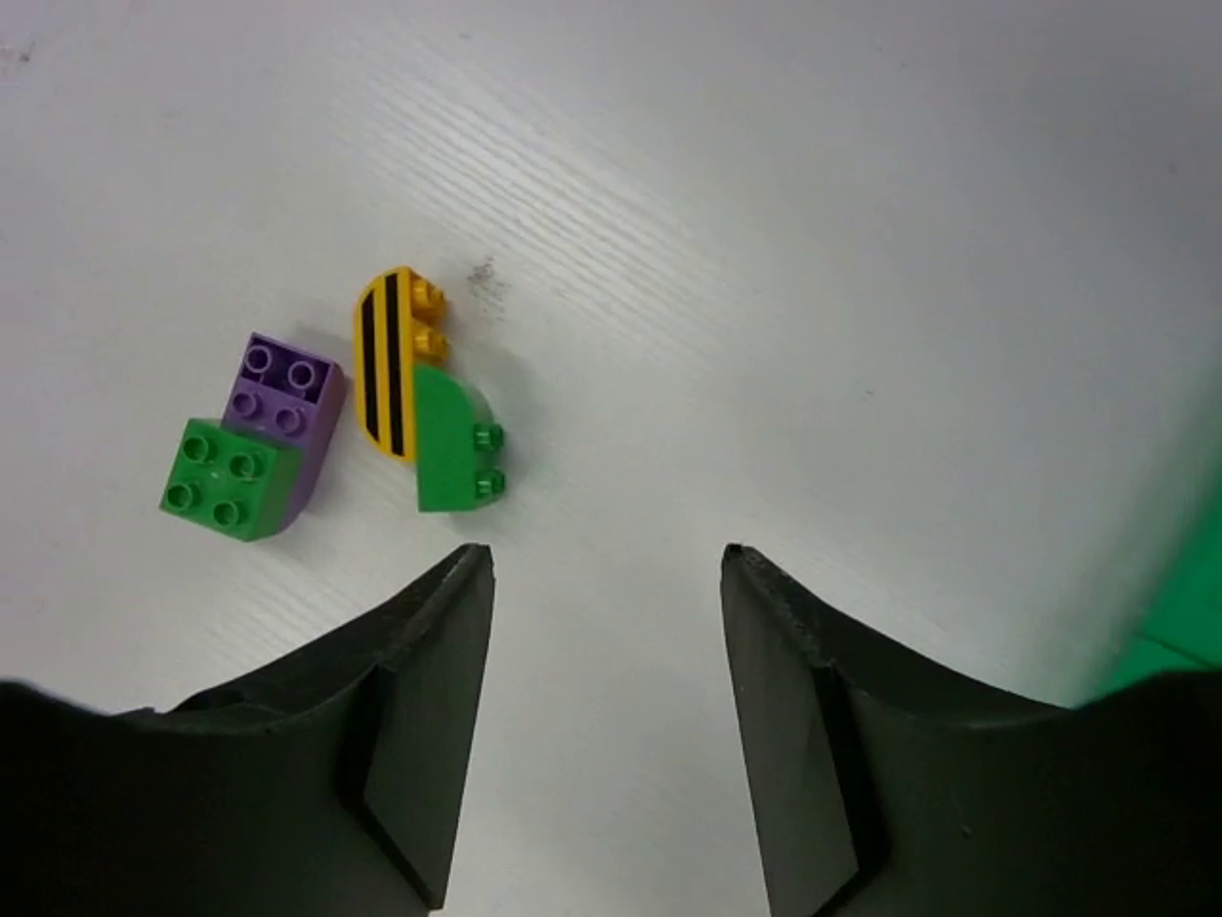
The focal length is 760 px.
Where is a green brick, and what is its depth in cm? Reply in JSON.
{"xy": [231, 482], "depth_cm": 23.6}
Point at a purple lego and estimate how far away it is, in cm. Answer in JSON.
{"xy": [287, 400], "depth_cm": 25.3}
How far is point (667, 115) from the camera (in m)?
0.264
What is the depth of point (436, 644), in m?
0.106
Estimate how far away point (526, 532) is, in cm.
26.9
